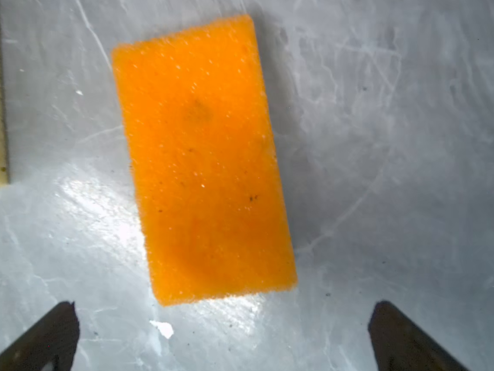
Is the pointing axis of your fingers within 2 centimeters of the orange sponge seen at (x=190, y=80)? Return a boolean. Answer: False
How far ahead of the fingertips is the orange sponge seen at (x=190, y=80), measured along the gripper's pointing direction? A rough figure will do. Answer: ~7 centimeters
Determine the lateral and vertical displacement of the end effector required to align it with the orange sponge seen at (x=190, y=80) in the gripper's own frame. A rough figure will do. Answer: Left by 2 centimeters and up by 6 centimeters
